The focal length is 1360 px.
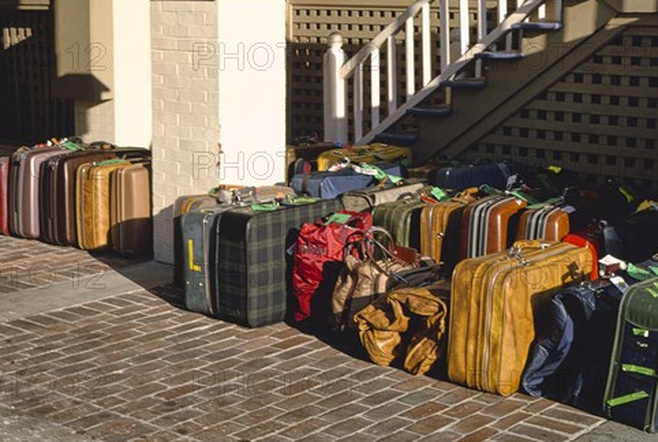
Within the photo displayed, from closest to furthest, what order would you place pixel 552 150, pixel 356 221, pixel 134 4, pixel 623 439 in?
pixel 623 439, pixel 356 221, pixel 552 150, pixel 134 4

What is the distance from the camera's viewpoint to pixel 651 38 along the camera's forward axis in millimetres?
11278

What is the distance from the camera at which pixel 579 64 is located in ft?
38.5

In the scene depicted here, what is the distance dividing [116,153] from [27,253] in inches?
49.2

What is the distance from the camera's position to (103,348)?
941 cm

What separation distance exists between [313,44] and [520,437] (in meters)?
8.36

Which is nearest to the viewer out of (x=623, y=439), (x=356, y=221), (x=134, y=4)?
(x=623, y=439)

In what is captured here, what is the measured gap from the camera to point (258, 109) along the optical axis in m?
11.3

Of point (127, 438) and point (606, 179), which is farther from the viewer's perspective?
point (606, 179)

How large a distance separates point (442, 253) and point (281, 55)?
2397 millimetres

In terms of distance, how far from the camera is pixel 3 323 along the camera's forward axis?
10.0 metres

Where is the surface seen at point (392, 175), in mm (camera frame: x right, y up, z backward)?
(541, 390, -11622)

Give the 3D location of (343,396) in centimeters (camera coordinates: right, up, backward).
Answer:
(9, -107, -837)

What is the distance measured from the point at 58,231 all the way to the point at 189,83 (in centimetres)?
221

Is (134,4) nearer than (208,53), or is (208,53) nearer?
(208,53)

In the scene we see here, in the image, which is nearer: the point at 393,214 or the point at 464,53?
the point at 393,214

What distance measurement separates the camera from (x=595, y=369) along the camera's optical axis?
805cm

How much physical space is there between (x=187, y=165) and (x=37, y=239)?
7.32ft

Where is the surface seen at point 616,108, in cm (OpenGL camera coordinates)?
(245, 96, -1161)

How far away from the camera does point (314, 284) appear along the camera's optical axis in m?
9.68

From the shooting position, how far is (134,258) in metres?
12.2

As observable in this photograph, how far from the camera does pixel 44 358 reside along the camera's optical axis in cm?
919

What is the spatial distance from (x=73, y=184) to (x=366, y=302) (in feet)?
13.6
